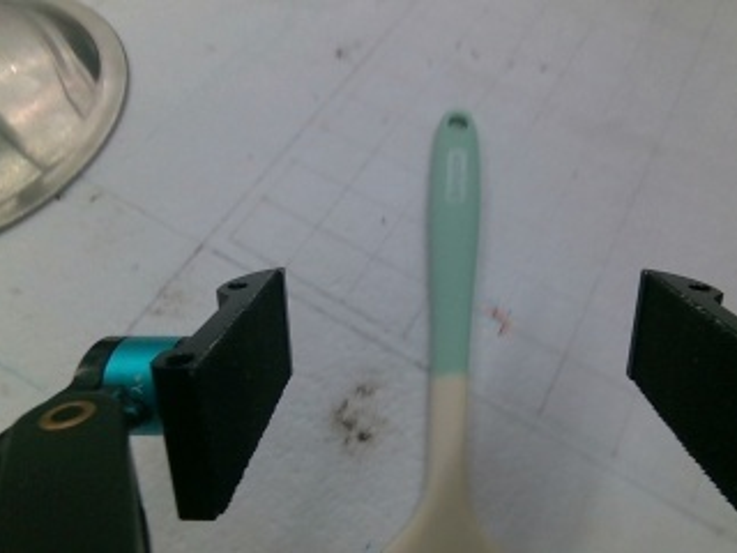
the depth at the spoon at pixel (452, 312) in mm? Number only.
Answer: 163
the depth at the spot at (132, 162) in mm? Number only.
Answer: 198
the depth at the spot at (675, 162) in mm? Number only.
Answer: 186
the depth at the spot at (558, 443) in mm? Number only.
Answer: 142
